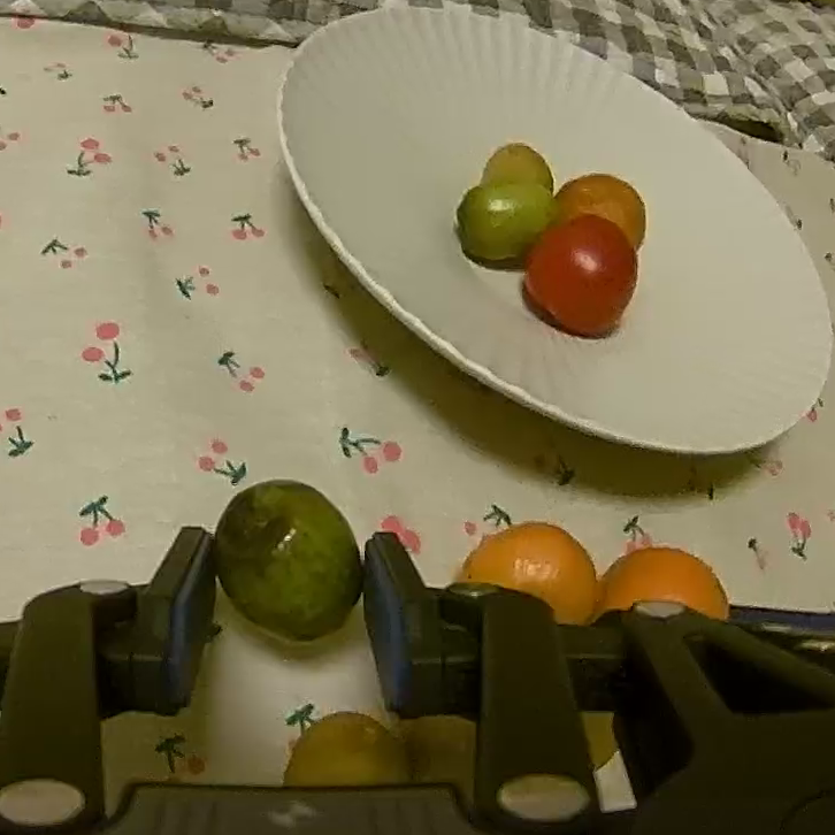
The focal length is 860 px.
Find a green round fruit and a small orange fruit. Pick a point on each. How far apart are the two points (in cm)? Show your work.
Green round fruit: pixel (285, 553), depth ≈ 14.8 cm
Small orange fruit: pixel (534, 559), depth ≈ 19.1 cm
Offset in the image plane ≈ 5.9 cm
Depth offset = 19.1 - 14.8 = 4.3 cm
Total distance = sqrt(offset in the image plane^2 + depth offset^2) = sqrt(5.9^2 + 4.3^2) = 7.3 cm
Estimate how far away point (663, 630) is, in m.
0.09
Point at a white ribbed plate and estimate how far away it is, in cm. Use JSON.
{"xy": [400, 102], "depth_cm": 31.1}
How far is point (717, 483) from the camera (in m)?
0.26
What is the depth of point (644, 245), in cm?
31.9
